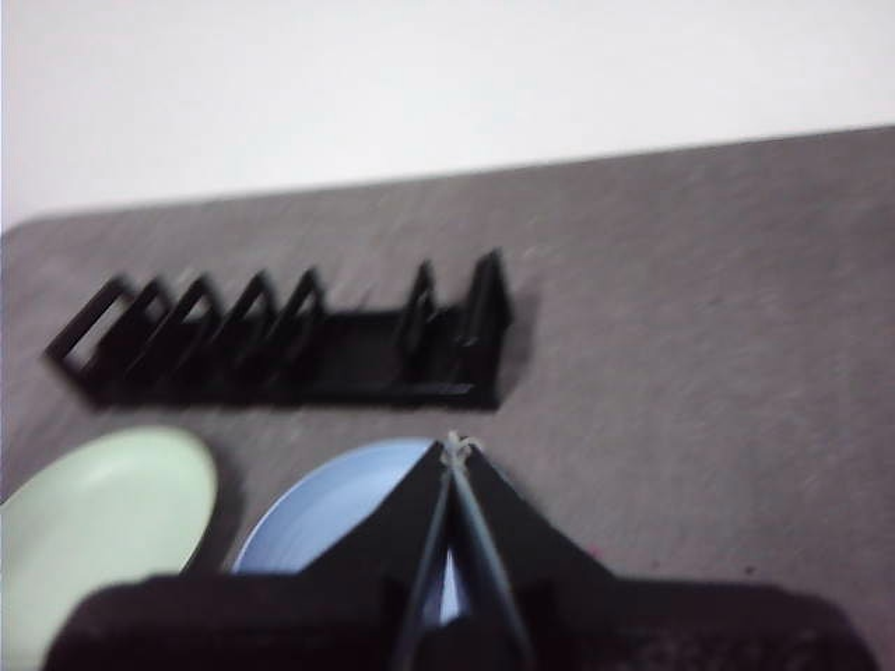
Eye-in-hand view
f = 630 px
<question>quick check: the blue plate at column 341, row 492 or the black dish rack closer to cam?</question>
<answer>the blue plate</answer>
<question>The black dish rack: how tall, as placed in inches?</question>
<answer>2.9 inches</answer>
